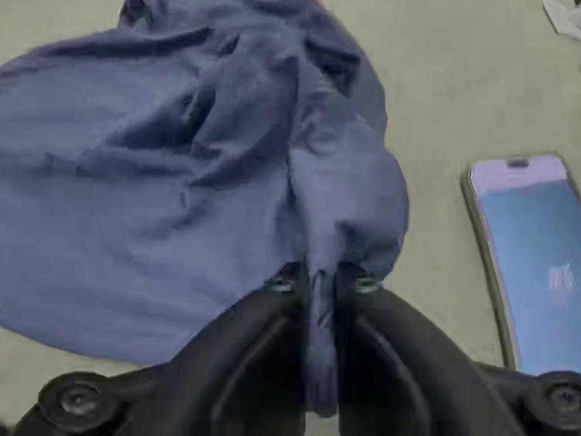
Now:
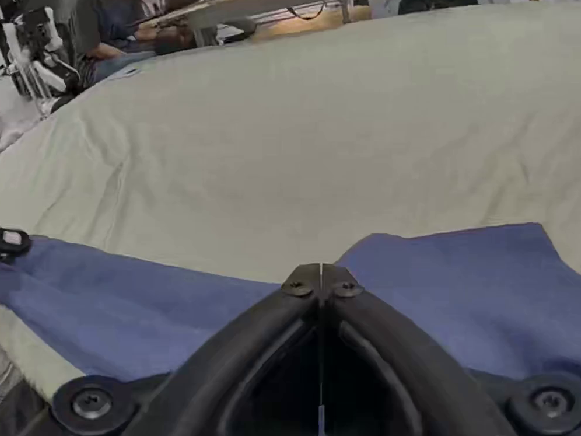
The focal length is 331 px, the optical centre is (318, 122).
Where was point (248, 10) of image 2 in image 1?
out of view
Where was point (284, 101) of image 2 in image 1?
out of view
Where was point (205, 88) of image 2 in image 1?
out of view
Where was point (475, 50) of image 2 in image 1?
out of view
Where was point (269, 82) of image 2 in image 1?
out of view
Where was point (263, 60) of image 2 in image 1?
out of view
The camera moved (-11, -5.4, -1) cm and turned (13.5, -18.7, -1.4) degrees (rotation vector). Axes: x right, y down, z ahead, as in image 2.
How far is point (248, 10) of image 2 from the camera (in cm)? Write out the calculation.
In image 1: out of view, so can't triangulate
Depth by eye ≈ 138.0 cm
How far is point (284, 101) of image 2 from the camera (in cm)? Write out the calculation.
In image 1: out of view, so can't triangulate
Depth by eye ≈ 58.3 cm
